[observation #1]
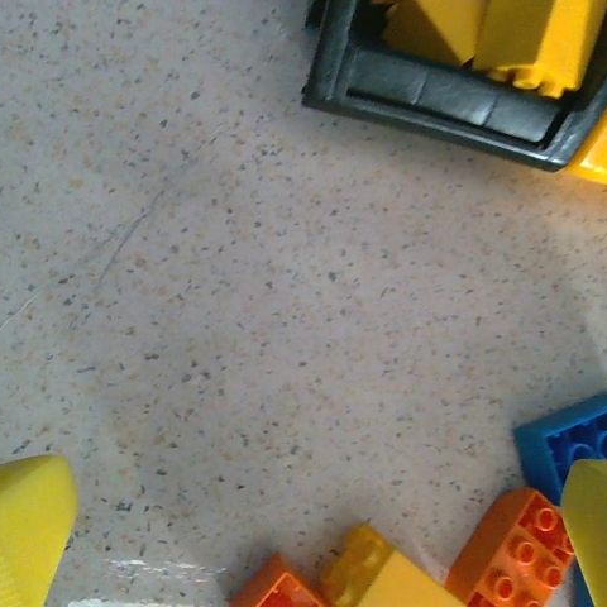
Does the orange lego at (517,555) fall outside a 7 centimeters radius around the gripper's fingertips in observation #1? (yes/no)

Yes.

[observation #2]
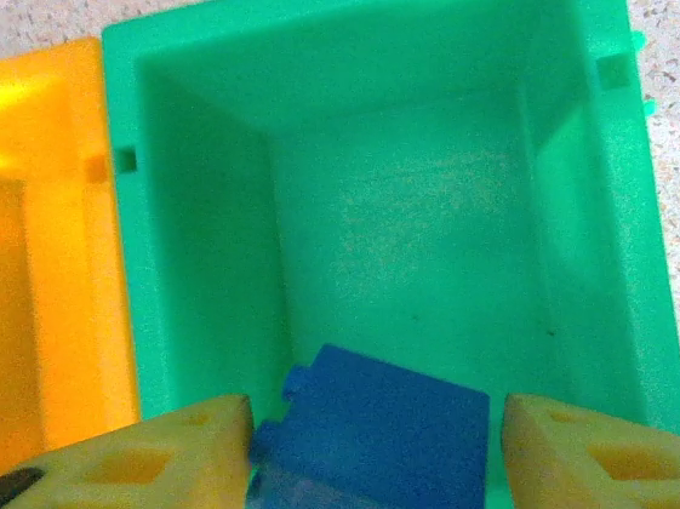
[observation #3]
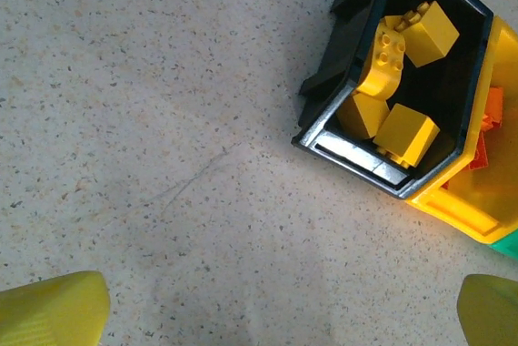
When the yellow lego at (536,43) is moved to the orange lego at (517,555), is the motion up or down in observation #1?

Down.

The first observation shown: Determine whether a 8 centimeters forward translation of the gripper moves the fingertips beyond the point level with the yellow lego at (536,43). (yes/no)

No.

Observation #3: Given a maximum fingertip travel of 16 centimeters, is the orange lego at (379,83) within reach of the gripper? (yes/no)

No.

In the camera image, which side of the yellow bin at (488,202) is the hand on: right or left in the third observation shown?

Left.

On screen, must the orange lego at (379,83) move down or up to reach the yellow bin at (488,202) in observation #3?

Down.

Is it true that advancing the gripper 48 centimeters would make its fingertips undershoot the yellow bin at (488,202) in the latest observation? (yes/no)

No.

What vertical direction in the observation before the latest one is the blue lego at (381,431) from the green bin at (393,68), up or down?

Down.

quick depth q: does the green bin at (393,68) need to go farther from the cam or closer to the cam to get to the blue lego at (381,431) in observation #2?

Closer.

